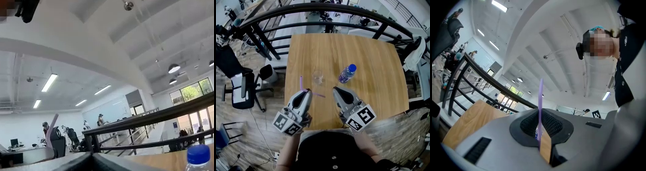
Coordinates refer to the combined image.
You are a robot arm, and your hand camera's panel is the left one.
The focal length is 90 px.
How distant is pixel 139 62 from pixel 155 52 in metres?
0.99

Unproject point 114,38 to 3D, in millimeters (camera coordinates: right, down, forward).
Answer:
(331, -1825, 3632)

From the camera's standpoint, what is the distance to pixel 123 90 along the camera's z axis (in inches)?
234.61

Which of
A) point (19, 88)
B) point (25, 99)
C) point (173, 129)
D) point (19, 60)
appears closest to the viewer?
point (19, 60)

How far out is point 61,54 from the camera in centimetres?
137.4

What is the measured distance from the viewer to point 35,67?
3077 mm

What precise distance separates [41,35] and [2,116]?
6.22m

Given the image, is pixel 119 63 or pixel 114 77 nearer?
pixel 114 77

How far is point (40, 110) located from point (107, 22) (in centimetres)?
644.8

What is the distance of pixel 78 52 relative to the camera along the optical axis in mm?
1640

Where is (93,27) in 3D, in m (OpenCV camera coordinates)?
(-0.371, -1.887, 2.853)

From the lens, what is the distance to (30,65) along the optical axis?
9.300 ft

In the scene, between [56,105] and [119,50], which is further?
[56,105]

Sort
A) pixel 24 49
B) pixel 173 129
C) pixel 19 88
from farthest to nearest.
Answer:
pixel 173 129
pixel 19 88
pixel 24 49

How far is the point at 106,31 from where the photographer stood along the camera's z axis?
328.6cm

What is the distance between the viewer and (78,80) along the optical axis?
16.275 feet

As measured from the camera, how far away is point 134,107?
5.46 metres

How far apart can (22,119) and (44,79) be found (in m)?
3.35

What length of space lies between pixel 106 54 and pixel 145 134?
296.3 centimetres

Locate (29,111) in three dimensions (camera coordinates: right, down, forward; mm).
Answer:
(-5112, 1545, 4650)

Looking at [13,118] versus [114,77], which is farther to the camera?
[13,118]

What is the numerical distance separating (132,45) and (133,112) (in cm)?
358.9

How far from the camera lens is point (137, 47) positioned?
4.42m
